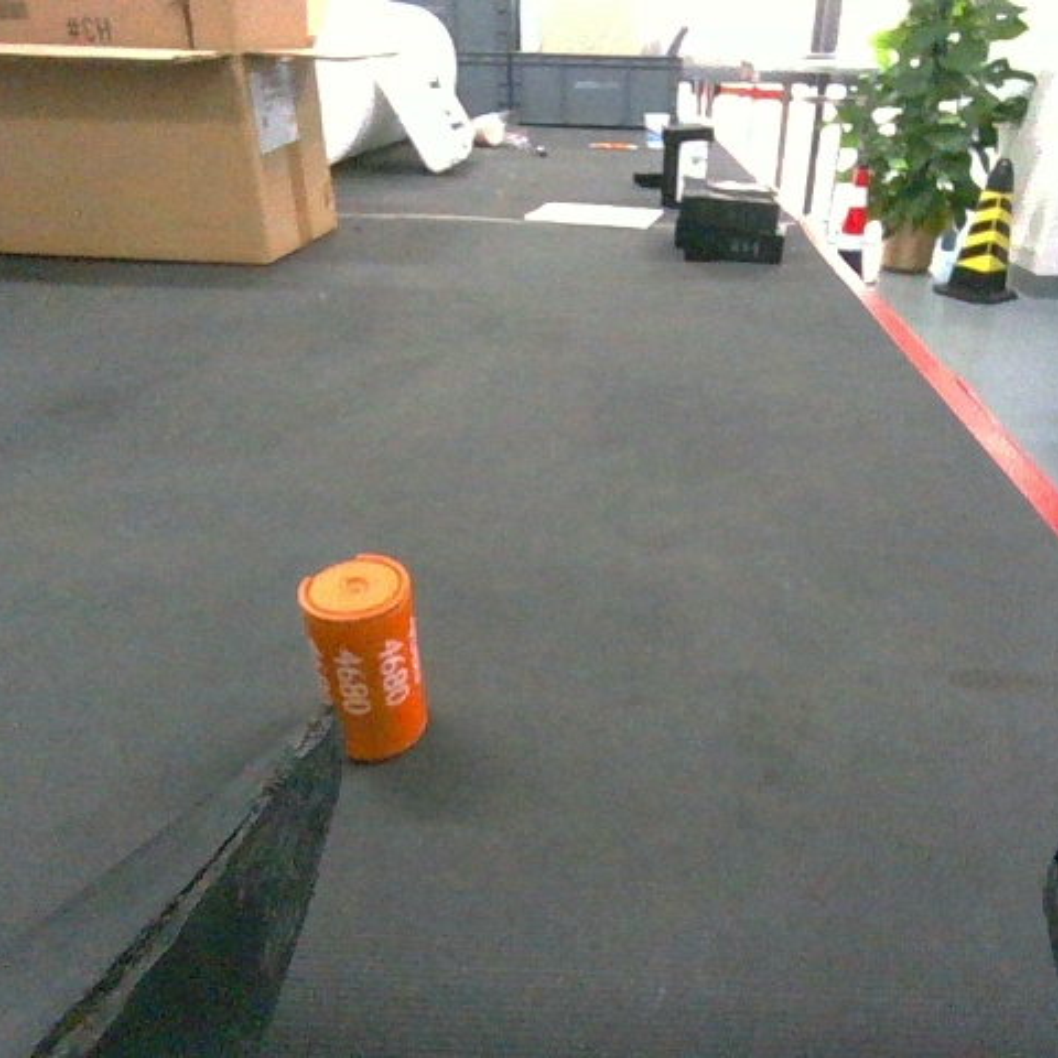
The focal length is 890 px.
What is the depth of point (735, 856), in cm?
35.5
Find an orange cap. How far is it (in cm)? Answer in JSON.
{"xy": [364, 657], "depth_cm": 36.2}
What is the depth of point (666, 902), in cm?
33.6
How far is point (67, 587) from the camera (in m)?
0.505
